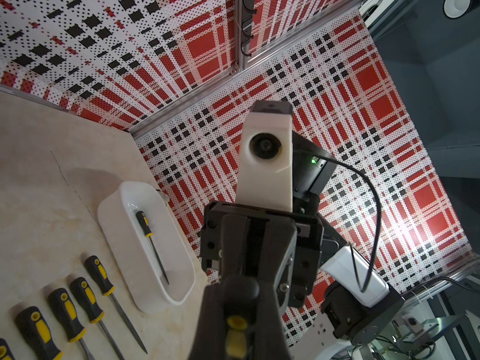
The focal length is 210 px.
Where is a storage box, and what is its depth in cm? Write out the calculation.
Position in the image: (111, 220)
Opposite edges: (120, 184), (174, 305)
Size in pixels = sqrt((174 - 120)**2 + (305 - 184)**2) = 133 px
True size ~ 22.6 cm
Distance = focal length * true size / size in pixels = 210 * 22.6 / 133 = 35.7 cm
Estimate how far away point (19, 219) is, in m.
0.261
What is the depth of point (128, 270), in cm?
36.6
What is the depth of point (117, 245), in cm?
37.0
